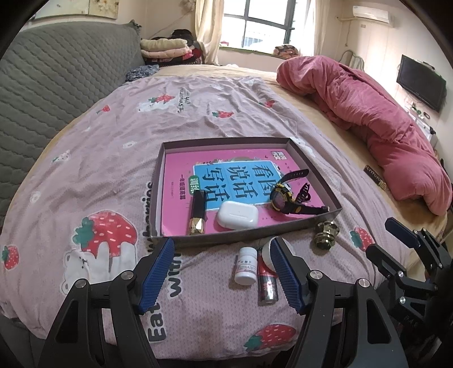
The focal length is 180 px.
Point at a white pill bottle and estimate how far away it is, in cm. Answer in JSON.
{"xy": [247, 265], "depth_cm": 20.0}
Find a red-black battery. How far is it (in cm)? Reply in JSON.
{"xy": [266, 286], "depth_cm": 19.5}
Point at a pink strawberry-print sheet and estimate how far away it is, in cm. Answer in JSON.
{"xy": [113, 158], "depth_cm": 33.6}
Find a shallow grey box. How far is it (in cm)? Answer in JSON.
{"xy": [181, 243], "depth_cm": 21.7}
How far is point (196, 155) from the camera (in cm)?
36.7
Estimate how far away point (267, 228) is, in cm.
22.6
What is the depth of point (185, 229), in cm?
24.5
